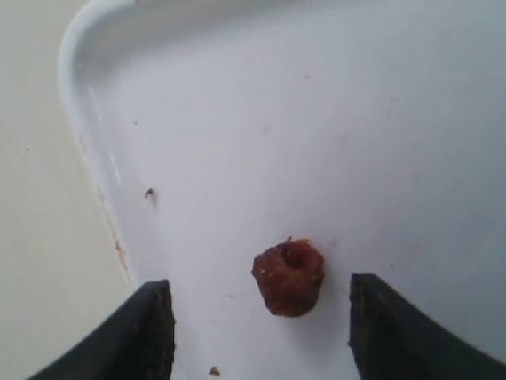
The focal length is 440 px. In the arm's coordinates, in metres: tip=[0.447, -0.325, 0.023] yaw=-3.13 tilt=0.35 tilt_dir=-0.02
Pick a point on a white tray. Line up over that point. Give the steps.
White tray: pixel (367, 128)
Spot straight below the gripper: (279, 275)
Error right in the picture ≈ 0.021 m
Error up in the picture ≈ 0.044 m
Picture right, in the arm's axes = (cos(yaw), sin(yaw)) = (cos(-3.13), sin(-3.13)) = (-1.000, -0.012)
Picture up, in the arm's axes = (-sin(yaw), cos(yaw)) = (0.012, -1.000)
Move = error right × picture right + error up × picture up = 0.021 × (-1.000, -0.012) + 0.044 × (0.012, -1.000) = (-0.020, -0.044) m
New position = tip + move = (0.447, -0.325) + (-0.020, -0.044) = (0.427, -0.369) m
Length of the move = √((-0.020)² + (-0.044)²) = 0.048 m
Lined up before the move (within 0.02 m)? 0.048 ≥ 0.02, so no
